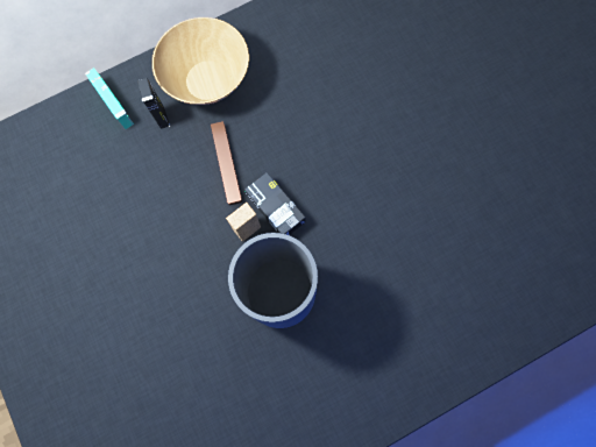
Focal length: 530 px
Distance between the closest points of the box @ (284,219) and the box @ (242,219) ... 0.013 meters
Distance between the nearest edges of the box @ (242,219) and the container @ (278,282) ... 0.037 meters
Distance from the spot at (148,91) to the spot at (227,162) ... 0.137 meters
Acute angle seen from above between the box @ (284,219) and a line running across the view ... 51 deg
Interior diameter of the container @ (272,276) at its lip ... 0.086 meters
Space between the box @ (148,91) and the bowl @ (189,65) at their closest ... 0.009 meters
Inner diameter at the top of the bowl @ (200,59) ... 0.128 meters
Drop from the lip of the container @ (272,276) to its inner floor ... 0.128 meters
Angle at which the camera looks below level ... 75 deg
